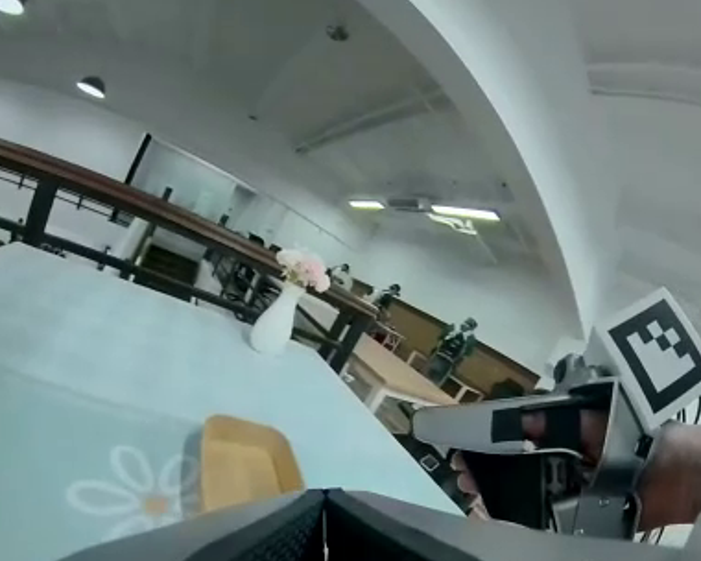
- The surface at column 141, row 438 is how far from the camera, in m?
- 0.228 metres
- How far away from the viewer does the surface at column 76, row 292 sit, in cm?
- 43.5 centimetres
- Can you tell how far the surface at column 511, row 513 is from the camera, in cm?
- 13.8 centimetres
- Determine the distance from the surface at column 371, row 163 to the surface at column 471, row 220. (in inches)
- 86.1 inches
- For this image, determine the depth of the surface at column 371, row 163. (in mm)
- 5339 millimetres
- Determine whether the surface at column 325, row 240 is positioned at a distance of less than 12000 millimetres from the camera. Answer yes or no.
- yes
